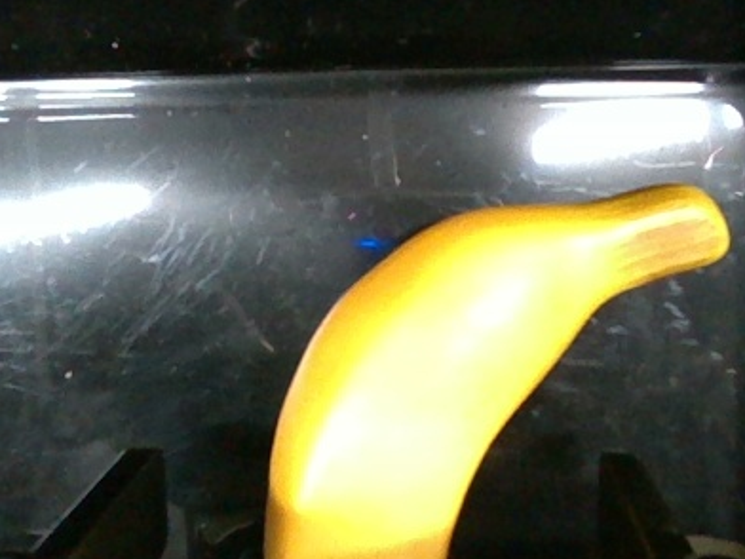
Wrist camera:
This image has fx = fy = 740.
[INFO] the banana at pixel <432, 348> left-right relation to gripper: right
